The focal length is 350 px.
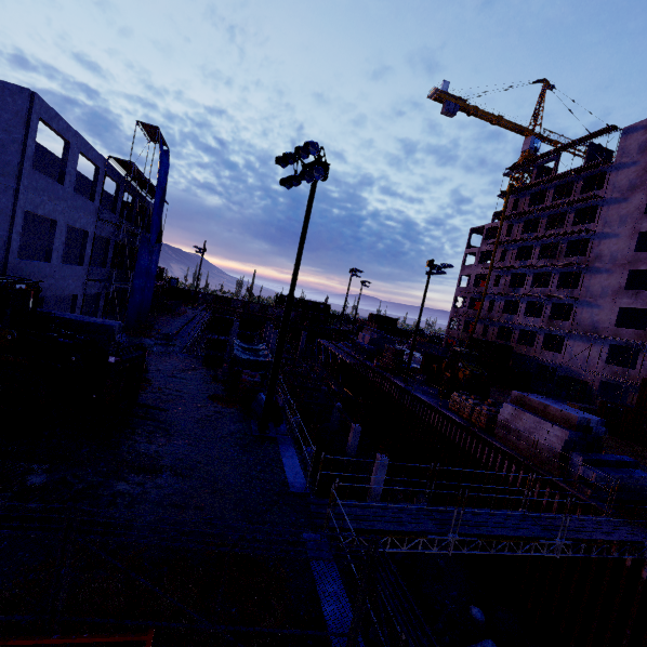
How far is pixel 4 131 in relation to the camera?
44.6 ft

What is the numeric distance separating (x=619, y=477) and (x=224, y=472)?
16.8m

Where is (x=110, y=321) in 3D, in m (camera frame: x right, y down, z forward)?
(-10.43, -0.07, 16.69)

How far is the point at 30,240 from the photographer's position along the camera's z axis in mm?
22278

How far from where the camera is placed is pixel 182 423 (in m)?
13.7

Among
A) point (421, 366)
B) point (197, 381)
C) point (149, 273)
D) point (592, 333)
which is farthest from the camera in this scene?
point (592, 333)

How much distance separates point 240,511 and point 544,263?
4897 cm

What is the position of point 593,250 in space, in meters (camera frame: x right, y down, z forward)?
(31.54, -8.55, 41.20)

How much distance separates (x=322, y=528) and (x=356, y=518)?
147 cm

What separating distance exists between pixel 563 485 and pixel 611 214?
125ft

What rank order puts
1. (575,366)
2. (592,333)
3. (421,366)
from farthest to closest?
1. (575,366)
2. (592,333)
3. (421,366)

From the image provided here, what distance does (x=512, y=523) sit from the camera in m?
11.6

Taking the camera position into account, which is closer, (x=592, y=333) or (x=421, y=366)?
(x=421, y=366)

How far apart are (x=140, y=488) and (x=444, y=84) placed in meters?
76.6

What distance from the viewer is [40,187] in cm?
1547

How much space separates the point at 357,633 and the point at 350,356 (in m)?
37.5

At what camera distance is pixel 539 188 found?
50429 millimetres

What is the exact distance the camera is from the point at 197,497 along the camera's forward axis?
928cm

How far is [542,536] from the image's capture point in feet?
36.9

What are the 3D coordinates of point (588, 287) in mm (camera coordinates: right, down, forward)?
(30763, -4223, 41059)

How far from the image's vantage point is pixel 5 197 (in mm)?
13879

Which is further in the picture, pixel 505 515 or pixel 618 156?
pixel 618 156

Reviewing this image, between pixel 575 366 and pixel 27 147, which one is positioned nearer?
pixel 27 147
